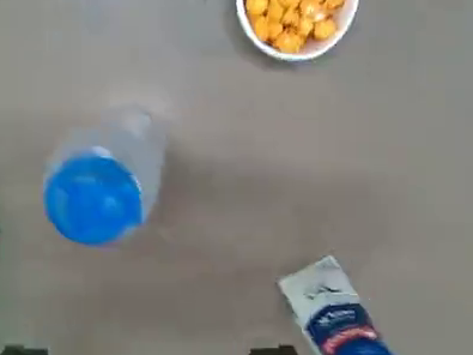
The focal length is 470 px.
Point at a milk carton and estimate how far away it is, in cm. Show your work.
Pixel: (345, 334)
Edge pixels: (317, 352), (372, 322)
Size in the image = sqrt((372 - 317)^2 + (352 - 322)^2) = 63 px
Physical size ≈ 5.9 cm
Distance from the camera = focal length * physical size / size in the image = 470 * 5.9 / 63 = 44.0 cm
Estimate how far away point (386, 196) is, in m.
0.563
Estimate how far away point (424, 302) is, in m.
0.607
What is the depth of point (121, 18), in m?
0.505
